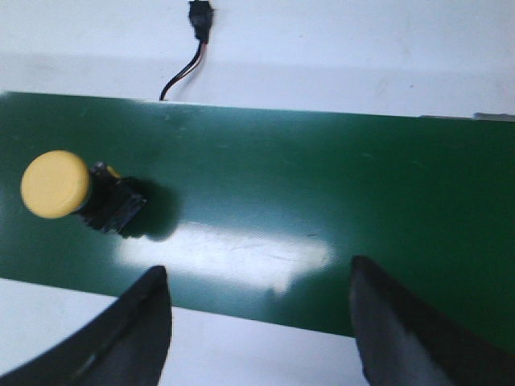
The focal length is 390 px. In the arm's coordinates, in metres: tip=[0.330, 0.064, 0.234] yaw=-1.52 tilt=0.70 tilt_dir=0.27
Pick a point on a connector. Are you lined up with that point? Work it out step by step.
Connector: at (200, 19)
Where the gripper would land if it went straight down: (303, 303)
Error right in the picture ~ -0.082 m
Error up in the picture ~ 0.257 m
Picture right, in the arm's axes = (cos(yaw), sin(yaw)) = (cos(-1.52), sin(-1.52)) = (0.051, -0.999)
Picture up, in the arm's axes = (-sin(yaw), cos(yaw)) = (0.999, 0.051)
Move = error right * picture right + error up * picture up = -0.082 * (0.051, -0.999) + 0.257 * (0.999, 0.051) = (0.253, 0.095) m
Target = tip + move = (0.330, 0.064) + (0.253, 0.095) = (0.583, 0.159) m
Distance to move = sqrt(0.253**2 + 0.095**2) = 0.270 m
Lined up (within 0.02 m)? 0.270 >= 0.02, so no
